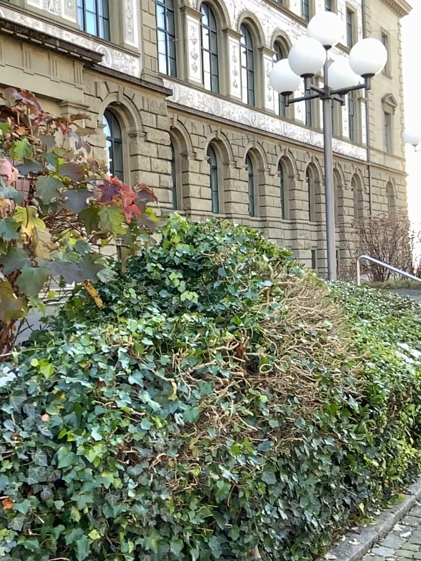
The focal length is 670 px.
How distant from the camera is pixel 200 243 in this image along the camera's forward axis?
13.2 feet

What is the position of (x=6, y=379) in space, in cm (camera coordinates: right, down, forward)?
(-75, 37, 246)

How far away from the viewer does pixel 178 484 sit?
2.78m

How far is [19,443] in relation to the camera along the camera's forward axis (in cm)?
228

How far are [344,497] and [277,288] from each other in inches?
52.7

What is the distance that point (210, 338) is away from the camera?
3162 millimetres

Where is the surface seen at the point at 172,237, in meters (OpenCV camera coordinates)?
(-0.23, -0.26, 4.07)

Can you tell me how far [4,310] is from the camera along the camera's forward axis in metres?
2.85

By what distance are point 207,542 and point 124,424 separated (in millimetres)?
737

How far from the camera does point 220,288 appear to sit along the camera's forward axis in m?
3.80

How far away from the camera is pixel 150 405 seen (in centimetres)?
273

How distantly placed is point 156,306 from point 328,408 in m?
1.27

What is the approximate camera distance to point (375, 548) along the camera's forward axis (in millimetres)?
4014

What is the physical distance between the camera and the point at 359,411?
15.1ft

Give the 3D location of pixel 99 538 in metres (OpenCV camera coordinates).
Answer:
(-0.40, 0.93, 2.40)
